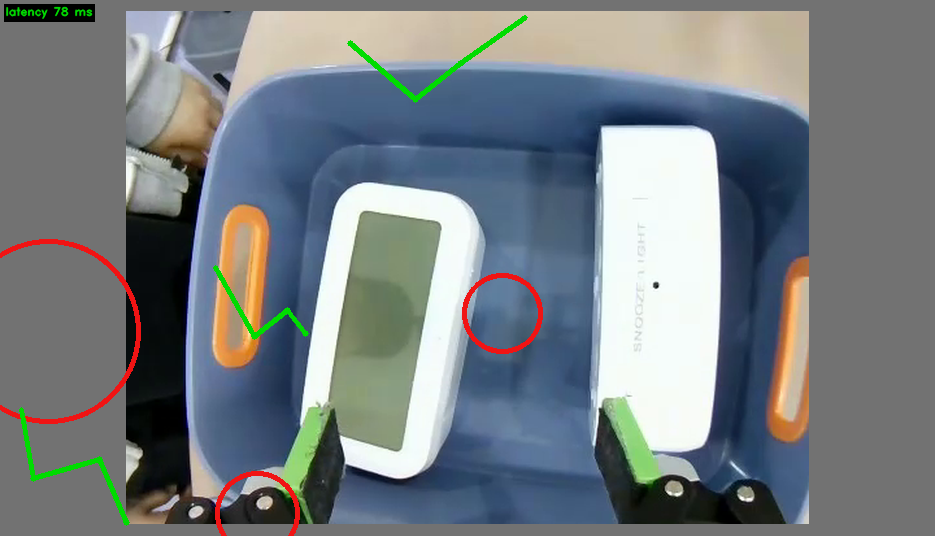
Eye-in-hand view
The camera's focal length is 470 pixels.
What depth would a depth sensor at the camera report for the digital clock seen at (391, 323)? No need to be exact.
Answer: 21 cm
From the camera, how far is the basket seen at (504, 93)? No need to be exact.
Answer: 19 cm
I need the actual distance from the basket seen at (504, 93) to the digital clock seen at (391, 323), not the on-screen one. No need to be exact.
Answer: 11 cm
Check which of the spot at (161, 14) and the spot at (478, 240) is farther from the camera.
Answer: the spot at (161, 14)
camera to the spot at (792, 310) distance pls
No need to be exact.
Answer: 18 cm
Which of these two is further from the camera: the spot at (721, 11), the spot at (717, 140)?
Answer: the spot at (721, 11)
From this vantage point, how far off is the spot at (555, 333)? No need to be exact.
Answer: 25 cm
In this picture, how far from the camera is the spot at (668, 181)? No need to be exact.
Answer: 17 cm
